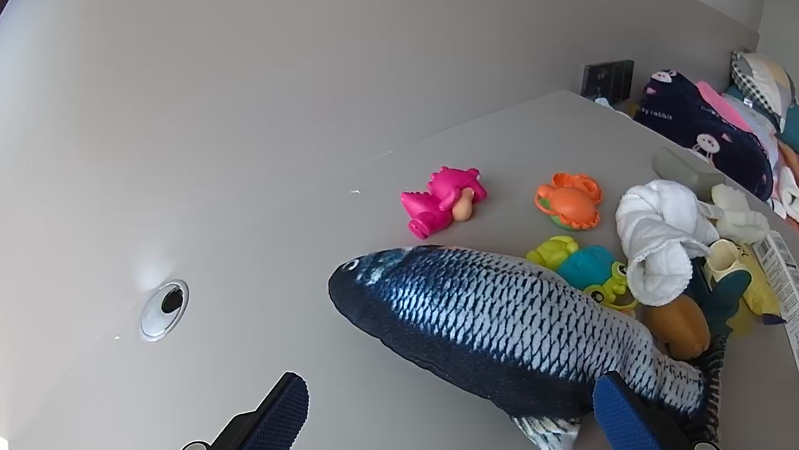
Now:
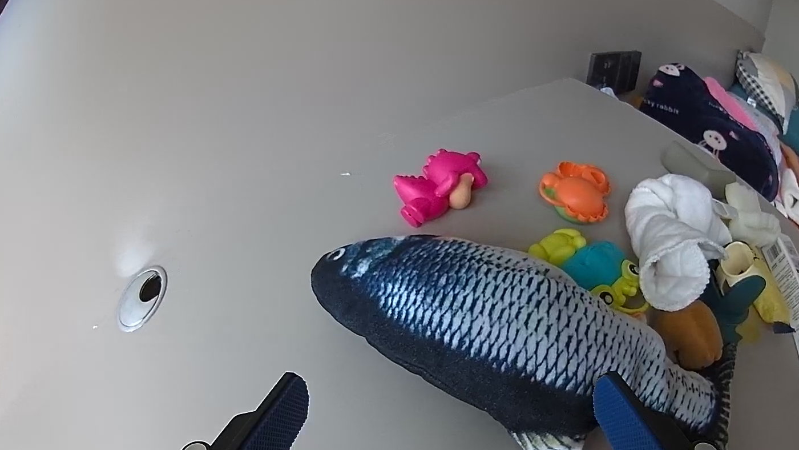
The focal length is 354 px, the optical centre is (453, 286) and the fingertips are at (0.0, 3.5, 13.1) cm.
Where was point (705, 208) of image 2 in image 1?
[690, 210]
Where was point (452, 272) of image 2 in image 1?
[456, 277]
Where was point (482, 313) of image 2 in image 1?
[482, 311]
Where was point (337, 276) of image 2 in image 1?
[352, 284]
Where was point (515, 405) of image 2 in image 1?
[515, 392]
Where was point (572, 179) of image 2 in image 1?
[565, 189]
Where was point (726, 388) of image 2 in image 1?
[715, 375]
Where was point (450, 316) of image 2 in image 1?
[454, 315]
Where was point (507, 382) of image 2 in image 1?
[506, 371]
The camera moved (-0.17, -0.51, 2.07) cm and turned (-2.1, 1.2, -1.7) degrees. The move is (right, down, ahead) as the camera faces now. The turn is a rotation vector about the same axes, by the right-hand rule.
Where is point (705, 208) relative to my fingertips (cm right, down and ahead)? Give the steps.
In image 1: (690, 210)
Lens distortion: too large to triangulate
Estimated depth ≈ 19.0 cm
Right of the camera ≈ 17.1 cm
Down from the camera ≈ -5.3 cm
Offset = (right, down, depth) − fingertips = (17.1, -5.3, 19.0) − (0.0, 3.5, 13.1) = (17.1, -8.8, 5.9) cm
Between the fingers? no
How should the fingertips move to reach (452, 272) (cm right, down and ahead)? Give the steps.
In image 1: (456, 277)
Lens distortion: small
Without the rotation = (456, 277) rotated by (2.1, -1.2, 1.7) degrees = (449, 264)
Parallax in y = 264 − 272 = -8 px, too small to triangulate
Estimated depth ≈ 16.0 cm
Right of the camera = (x − centre x) × depth ÷ focal length = (452 − 453) × 16.0 ÷ 354 = 0.0 cm
Down from the camera = (y − centre y) × depth ÷ focal length = (272 − 286) × 16.0 ÷ 354 = -0.6 cm
Offset = (right, down, depth) − fingertips = (0.0, -0.6, 16.0) − (0.0, 3.5, 13.1) = (0.0, -4.1, 2.9) cm
Between the fingers? no
